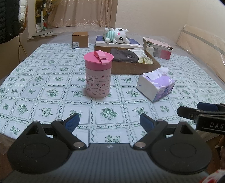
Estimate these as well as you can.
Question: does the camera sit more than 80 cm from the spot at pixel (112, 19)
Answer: Yep

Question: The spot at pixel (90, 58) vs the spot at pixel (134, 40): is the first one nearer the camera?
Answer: Yep

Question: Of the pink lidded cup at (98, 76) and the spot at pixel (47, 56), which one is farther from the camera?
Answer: That's the spot at pixel (47, 56).

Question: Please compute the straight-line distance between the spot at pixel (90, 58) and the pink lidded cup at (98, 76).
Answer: Around 5.5 cm.

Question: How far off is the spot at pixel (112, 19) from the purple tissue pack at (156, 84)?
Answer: I'd say 174.5 cm.

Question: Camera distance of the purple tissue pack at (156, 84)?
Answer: 32.5 cm or so.

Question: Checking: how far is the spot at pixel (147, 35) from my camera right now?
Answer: Maybe 144.5 cm.

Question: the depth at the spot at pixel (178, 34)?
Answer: 142.1 cm, roughly.

